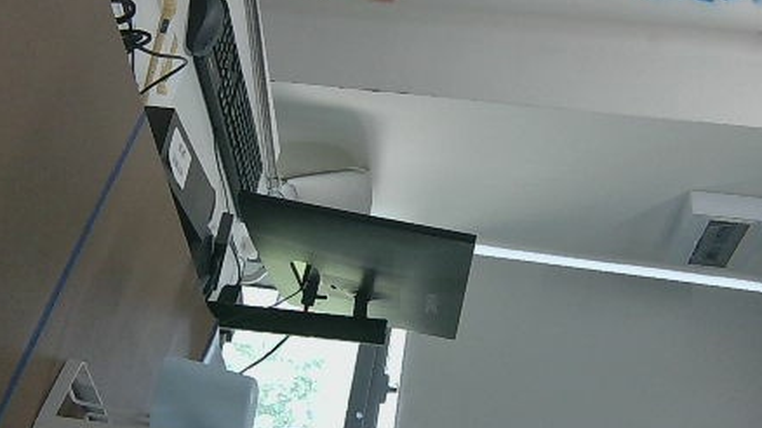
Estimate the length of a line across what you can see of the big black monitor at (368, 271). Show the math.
Actual size ≈ 31.1 cm
Edge pixels: (259, 251), (465, 290)
Size in the image = √((465 − 259)² + (290 − 251)²) = 210 px
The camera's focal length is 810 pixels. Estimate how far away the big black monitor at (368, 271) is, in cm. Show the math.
Distance from the camera = focal length × actual size ÷ size in the image = 810 × 31.1 ÷ 210 = 120.0 cm
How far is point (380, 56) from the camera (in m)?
2.502
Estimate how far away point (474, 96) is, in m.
2.400
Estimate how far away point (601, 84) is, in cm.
239.3
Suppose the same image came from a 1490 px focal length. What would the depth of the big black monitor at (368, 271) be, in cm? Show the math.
Distance from the camera = focal length × actual size ÷ size in the image = 1490 × 31.1 ÷ 210 = 220.7 cm
